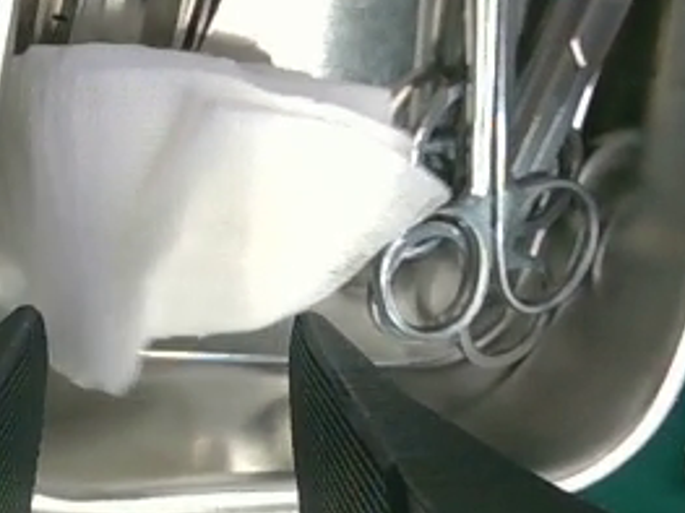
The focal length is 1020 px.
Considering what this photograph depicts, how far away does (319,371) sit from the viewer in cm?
12.2

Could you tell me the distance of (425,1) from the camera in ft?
0.703

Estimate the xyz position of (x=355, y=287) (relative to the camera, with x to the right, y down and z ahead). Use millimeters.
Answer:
(2, 7, 228)

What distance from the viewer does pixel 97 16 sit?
18.1cm

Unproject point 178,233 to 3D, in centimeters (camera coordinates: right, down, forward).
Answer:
(-2.6, -0.4, 16.2)

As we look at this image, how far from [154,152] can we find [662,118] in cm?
13.5

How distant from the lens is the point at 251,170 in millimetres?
161

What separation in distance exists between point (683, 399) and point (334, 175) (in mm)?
174

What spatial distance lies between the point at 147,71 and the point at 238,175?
0.022m

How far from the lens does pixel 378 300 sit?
228mm

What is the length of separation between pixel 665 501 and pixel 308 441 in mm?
213

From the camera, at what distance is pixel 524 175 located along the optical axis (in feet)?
0.768

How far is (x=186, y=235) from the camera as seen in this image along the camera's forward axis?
6.40 inches

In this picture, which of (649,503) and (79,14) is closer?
(79,14)

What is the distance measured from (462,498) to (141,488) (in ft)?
0.345

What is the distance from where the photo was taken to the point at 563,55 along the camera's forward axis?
23.1 cm

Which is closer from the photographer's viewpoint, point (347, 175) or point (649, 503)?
point (347, 175)

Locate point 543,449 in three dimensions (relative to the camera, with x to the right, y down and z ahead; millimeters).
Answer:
(43, 42, 235)

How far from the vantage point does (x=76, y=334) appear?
6.44 inches

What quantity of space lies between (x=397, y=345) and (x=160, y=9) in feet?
0.321
